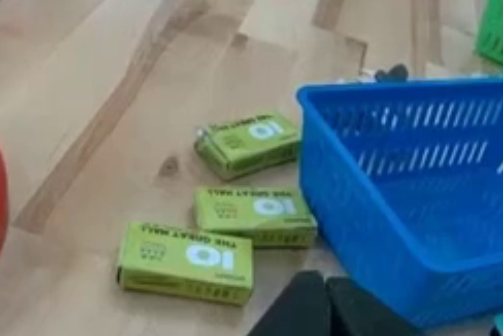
If a gripper carried one of them right in front of its camera, which would leave less of the scene visible, the blue basket near 471,192 or the small green box near 178,262? -> the blue basket
Suppose two copies of the blue basket near 471,192 slid sideways at the same speed in opposite directions. Which way, right or left, is the one that exits the photo last going? -> left
Would placing the small green box near 178,262 require more free space than placing the blue basket near 471,192? -> no
